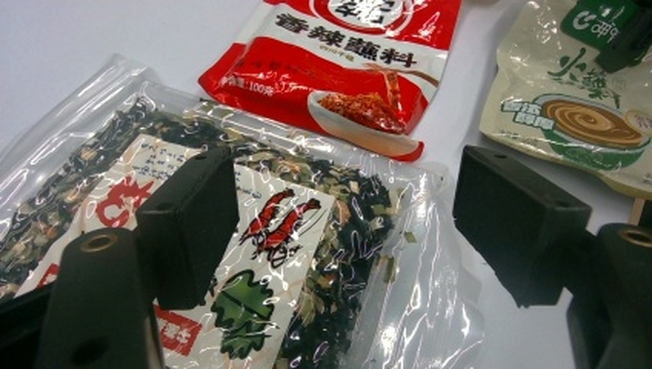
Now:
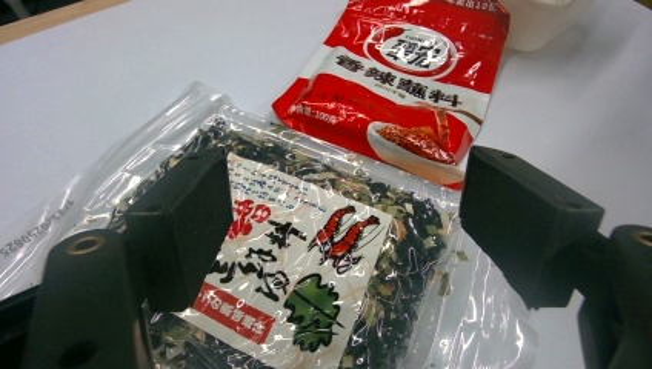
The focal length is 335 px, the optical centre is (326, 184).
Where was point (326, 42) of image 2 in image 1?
[267, 0]
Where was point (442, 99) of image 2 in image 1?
[394, 59]
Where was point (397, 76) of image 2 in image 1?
[346, 35]
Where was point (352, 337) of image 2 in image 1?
[288, 337]
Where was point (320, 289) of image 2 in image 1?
[252, 287]
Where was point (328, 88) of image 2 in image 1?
[265, 54]
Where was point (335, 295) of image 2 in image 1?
[270, 293]
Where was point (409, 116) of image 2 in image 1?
[356, 81]
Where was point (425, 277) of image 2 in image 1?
[369, 264]
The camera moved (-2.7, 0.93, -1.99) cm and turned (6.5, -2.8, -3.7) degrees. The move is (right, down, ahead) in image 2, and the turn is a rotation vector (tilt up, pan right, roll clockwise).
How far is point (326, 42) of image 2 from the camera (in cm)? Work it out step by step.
In image 1: (267, 0)
Lens distortion: small
Corrected for the turn = (267, 0) rotated by (-6.5, 2.8, 3.7) degrees = (296, 45)
Shift in x = 296 - 326 = -30 px
Pixels from centre = 296 - 326 = -30 px
Depth = (focal length · move right - pixels from centre · move ahead) / shift = (335 · (-2.7) - (-30) · (-1.99)) / (-30) = (-904.5 - 59.7) / (-30) = -964.2 / (-30) = 32.1 cm
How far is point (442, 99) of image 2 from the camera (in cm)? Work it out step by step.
In image 1: (394, 59)
Lens distortion: small
Corrected for the turn = (394, 59) rotated by (-6.5, 2.8, 3.7) degrees = (415, 105)
Shift in x = 415 - 442 = -27 px
Pixels from centre = 415 - 326 = 89 px
Depth = (focal length · move right - pixels from centre · move ahead) / shift = (335 · (-2.7) - 89 · (-1.99)) / (-27) = (-904.5 - (-177.11)) / (-27) = -727.39 / (-27) = 26.9 cm
